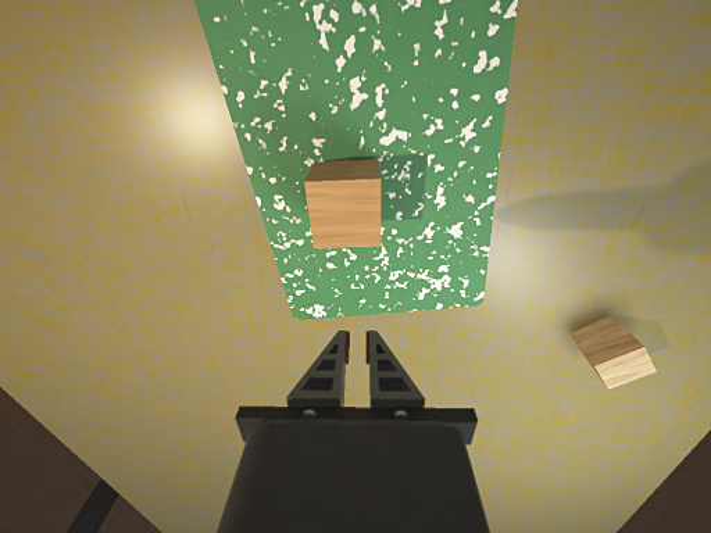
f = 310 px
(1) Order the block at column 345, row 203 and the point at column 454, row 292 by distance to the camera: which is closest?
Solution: The block at column 345, row 203 is in front.
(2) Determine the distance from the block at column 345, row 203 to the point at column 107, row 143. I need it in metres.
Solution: Close to 0.222 m.
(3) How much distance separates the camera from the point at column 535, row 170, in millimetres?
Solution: Its depth is about 277 mm.
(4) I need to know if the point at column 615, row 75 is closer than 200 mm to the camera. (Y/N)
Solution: N
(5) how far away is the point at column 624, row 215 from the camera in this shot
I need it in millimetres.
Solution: The point at column 624, row 215 sits about 297 mm away.
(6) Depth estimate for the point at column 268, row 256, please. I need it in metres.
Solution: Looks like 0.333 m.
